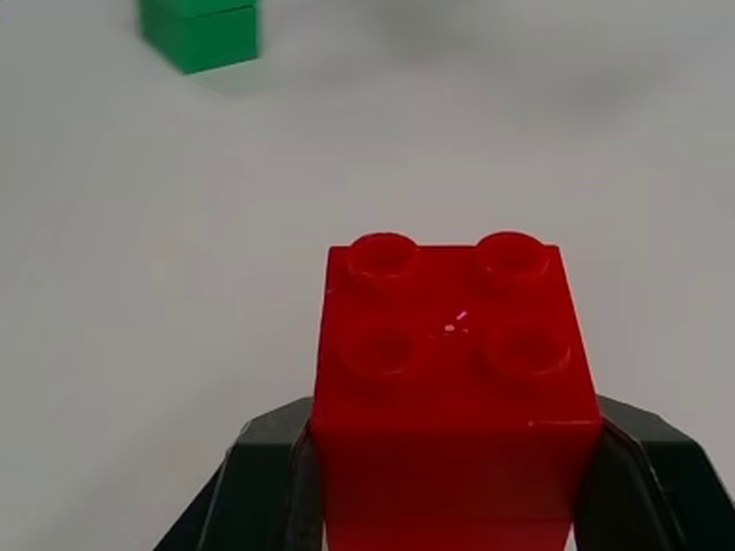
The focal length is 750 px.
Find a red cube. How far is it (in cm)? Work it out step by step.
Location: (455, 409)
Endpoints: (313, 411), (599, 411)
Apparent size = 599 - 313 = 286 px
Actual size ≈ 3.1 cm
Distance from the camera = focal length · actual size / apparent size = 750 · 3.1 / 286 = 8.1 cm
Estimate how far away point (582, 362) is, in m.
0.086
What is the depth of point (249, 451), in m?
0.074
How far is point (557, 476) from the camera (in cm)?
8.6
